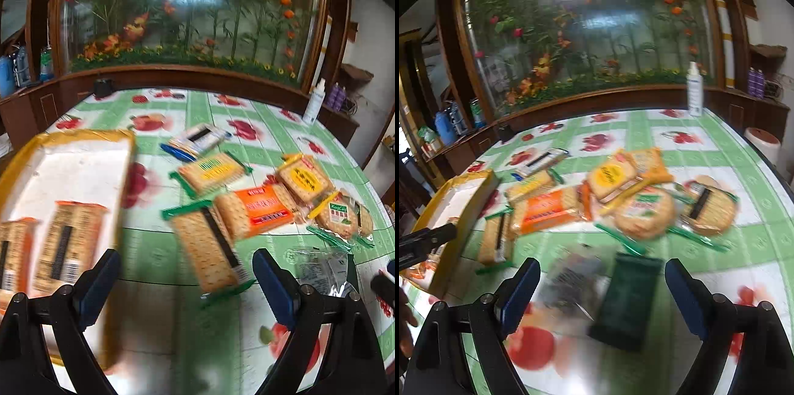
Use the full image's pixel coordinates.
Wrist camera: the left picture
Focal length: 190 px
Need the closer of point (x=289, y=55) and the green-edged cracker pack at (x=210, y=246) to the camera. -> The green-edged cracker pack at (x=210, y=246)
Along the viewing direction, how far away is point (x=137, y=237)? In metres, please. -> 0.187 m
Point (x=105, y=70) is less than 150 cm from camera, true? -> Yes
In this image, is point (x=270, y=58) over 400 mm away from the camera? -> Yes
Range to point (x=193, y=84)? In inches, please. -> 41.2 in
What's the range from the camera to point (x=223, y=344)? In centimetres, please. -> 12.6 cm
